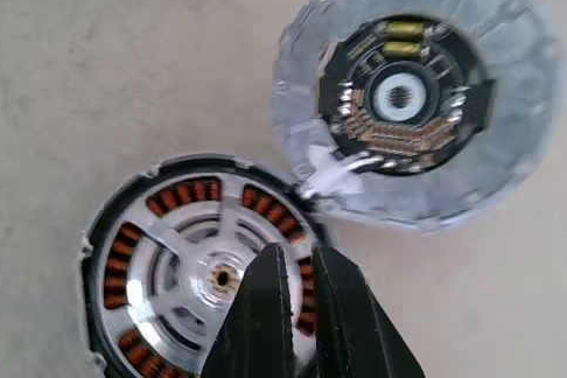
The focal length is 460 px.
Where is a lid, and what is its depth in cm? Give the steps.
Location: (415, 104)
Endpoints: (273, 91), (559, 91)
Span in pixels = 559 - 273 = 286 px
Actual span ~ 7.3 cm
Depth = focal length * actual span / span in pixels = 460 * 7.3 / 286 = 11.7 cm
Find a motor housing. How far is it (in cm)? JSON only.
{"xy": [97, 302], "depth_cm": 11.7}
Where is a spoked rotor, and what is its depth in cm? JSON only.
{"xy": [187, 260], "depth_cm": 12.5}
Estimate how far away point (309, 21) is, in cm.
12.6
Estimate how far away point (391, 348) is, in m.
0.070
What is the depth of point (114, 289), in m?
0.121
